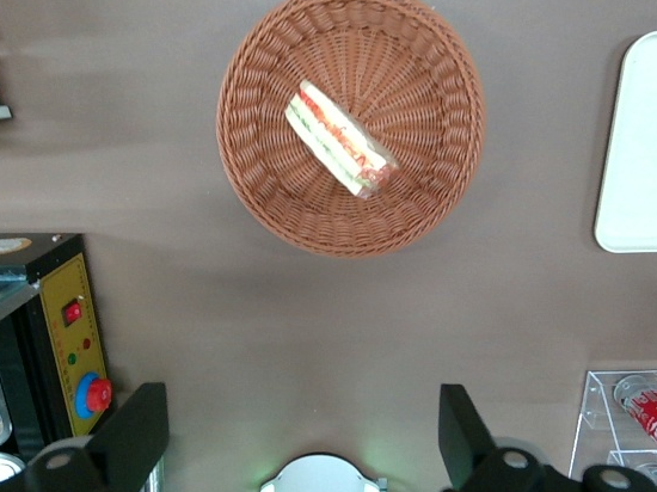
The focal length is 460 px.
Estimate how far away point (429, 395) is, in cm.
68.9
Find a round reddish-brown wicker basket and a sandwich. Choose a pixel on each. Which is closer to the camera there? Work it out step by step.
Round reddish-brown wicker basket: at (434, 177), depth ~ 56.3 cm
Sandwich: at (341, 142), depth ~ 47.2 cm
Comparison: 47.2 < 56.3
Closer: sandwich
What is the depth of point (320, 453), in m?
0.72
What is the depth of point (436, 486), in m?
0.74
